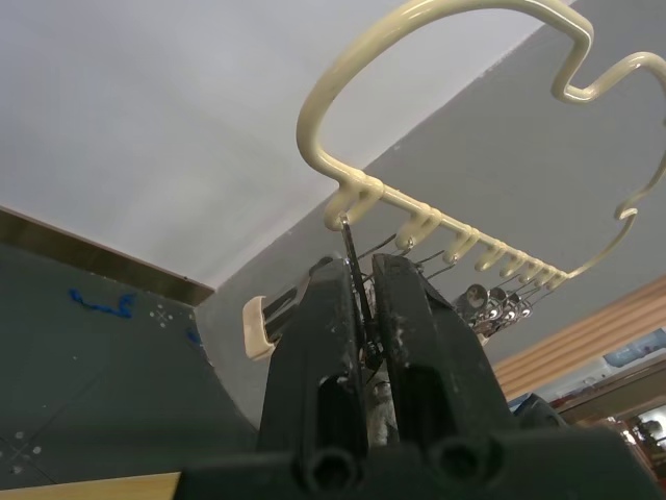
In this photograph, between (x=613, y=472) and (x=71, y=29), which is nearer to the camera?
(x=613, y=472)

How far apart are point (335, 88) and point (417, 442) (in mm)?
80

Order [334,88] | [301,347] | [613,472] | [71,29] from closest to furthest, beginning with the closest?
1. [613,472]
2. [301,347]
3. [334,88]
4. [71,29]

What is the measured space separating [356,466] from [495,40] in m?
0.96

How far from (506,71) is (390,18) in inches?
35.23

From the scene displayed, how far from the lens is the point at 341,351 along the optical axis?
6.7cm

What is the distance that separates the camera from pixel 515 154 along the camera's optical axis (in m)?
0.82

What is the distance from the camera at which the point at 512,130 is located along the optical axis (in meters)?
0.83

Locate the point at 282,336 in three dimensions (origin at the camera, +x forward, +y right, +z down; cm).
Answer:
(7.8, -1.0, 1.6)

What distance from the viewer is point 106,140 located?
771 mm

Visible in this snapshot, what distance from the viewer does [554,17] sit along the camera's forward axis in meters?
0.15

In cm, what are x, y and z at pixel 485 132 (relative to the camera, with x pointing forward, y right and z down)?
(85.5, 31.4, -24.3)

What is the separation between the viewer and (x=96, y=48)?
2.109ft

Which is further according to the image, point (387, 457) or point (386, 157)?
point (386, 157)

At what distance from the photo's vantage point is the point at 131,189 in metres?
0.87

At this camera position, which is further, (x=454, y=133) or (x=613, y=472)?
(x=454, y=133)

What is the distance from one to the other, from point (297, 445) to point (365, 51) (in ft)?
0.28

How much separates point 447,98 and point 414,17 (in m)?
0.90

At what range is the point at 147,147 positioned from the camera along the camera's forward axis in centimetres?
80.6

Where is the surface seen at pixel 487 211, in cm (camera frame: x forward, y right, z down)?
(82.8, 30.8, -7.7)

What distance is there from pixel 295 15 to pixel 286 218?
1.587 feet

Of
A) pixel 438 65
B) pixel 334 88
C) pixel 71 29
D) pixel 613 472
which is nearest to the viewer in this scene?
pixel 613 472

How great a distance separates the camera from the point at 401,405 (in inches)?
2.54
